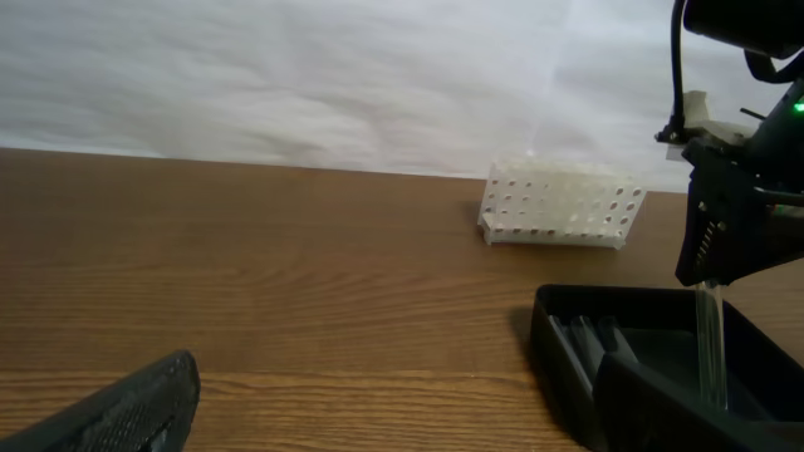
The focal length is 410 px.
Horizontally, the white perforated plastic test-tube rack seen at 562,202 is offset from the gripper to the right.
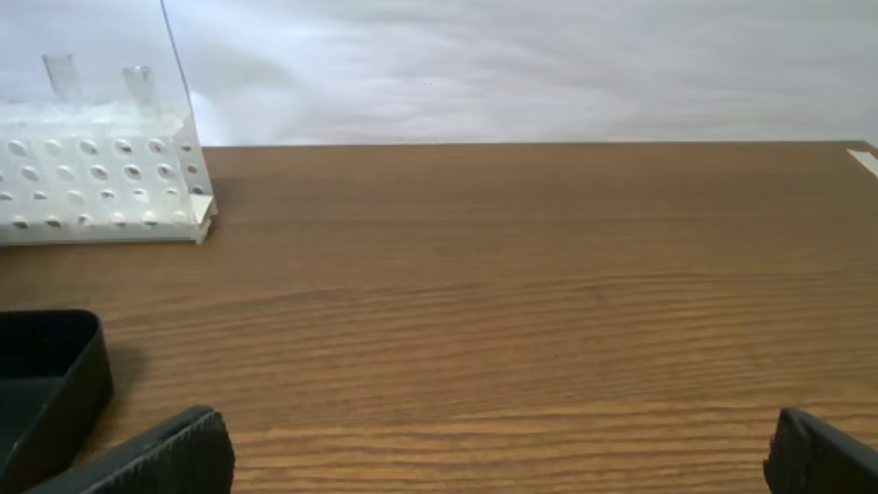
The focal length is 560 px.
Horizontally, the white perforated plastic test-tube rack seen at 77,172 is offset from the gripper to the left.
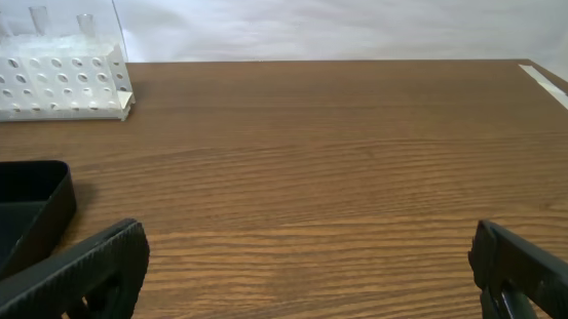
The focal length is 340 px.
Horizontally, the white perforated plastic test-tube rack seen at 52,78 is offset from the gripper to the left.
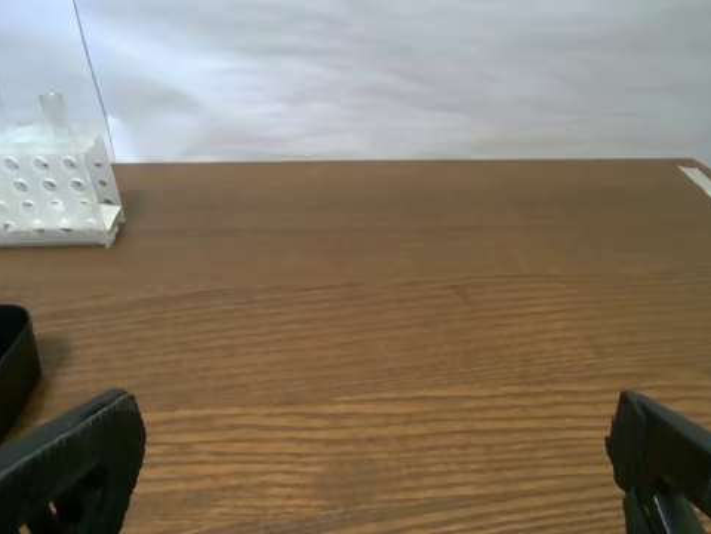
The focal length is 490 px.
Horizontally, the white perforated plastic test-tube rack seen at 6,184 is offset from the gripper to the left.
